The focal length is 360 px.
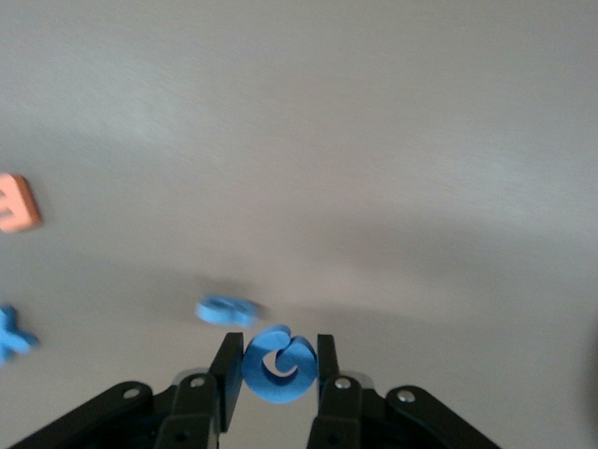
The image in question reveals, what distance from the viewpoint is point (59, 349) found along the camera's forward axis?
23.0 cm

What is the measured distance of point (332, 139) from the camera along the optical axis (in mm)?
214

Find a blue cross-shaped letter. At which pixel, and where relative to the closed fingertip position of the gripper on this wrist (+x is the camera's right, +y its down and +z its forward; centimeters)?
(14,338), offset (-16.7, 0.6, 5.8)

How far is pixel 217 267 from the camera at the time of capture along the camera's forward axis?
223 millimetres

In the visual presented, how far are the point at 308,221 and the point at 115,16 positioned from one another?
0.161m

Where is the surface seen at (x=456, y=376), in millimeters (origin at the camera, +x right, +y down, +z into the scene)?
(101, 97, 236)

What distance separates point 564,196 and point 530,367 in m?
0.112

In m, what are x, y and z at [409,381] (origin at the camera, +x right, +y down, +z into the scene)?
(0.070, 0.100, 0.235)

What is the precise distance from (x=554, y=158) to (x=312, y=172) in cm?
14.7

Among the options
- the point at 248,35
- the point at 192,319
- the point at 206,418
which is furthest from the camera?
the point at 192,319

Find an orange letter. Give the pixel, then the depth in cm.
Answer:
(16, 202), 20.9 cm

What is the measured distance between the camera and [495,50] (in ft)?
0.683

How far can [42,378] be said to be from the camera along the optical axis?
23.3 centimetres

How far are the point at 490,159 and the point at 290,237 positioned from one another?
12.9 cm

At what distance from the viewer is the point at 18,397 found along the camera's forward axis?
0.234m

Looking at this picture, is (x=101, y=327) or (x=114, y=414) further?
(x=101, y=327)

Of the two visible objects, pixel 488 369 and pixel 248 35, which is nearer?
pixel 248 35

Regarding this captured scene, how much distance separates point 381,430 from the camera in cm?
10.6

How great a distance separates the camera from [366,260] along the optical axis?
22.4 cm

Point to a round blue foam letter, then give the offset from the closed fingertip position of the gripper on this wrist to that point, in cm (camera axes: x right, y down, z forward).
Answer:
[278, 366], offset (0.1, -0.4, -1.1)
